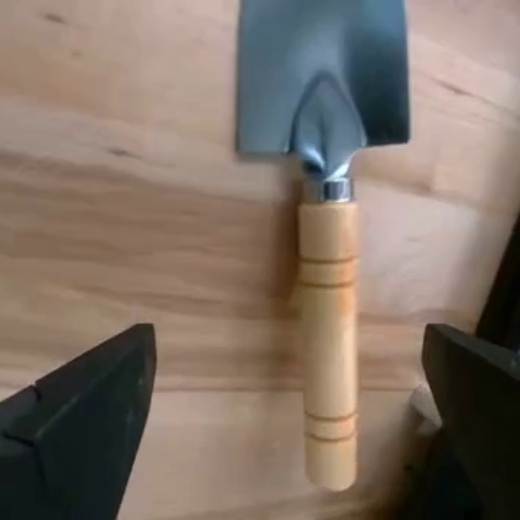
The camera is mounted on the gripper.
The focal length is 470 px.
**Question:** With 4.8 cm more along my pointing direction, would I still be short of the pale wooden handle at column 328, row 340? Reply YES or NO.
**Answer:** NO

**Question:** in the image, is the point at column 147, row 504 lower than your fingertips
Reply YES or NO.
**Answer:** YES

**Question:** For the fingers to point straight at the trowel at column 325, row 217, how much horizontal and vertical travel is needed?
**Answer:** 0.9 cm to the right / 2.1 cm up

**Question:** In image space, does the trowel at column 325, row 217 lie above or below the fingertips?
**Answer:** above

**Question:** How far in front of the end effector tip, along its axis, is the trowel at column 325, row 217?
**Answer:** 3.0 cm

